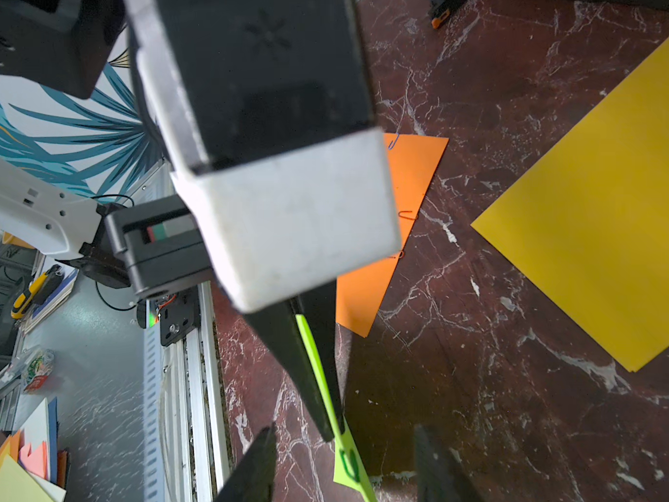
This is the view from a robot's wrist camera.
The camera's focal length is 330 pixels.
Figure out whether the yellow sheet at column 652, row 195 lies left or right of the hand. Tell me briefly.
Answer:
Right, judging by the image.
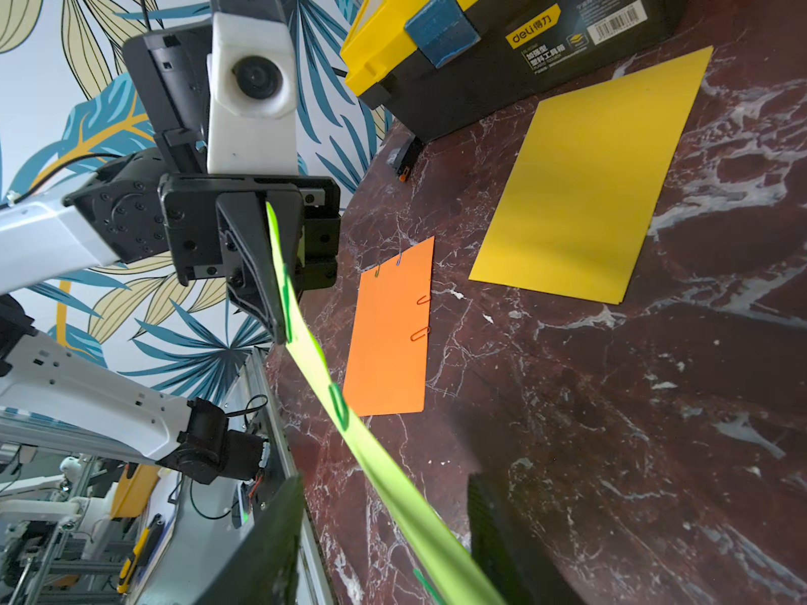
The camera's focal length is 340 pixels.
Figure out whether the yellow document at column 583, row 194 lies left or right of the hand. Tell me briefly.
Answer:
Right, judging by the image.
